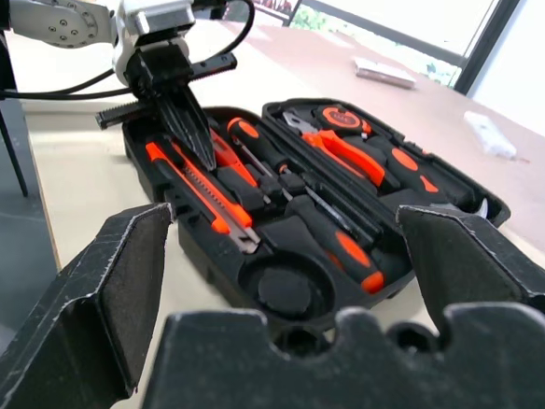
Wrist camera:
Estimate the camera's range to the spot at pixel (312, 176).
~32.3 centimeters
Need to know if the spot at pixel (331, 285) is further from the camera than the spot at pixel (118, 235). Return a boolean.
true
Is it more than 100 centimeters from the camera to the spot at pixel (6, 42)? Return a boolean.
false
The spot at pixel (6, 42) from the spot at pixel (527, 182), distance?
~72.1 centimeters
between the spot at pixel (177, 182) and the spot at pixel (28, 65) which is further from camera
the spot at pixel (28, 65)
